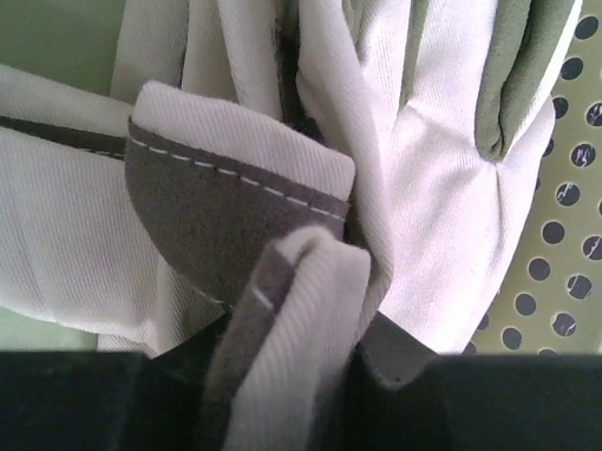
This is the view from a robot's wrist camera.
- In a straight line, how far is the glove at (283, 322) from the fingertips, in cm?
= 8.7
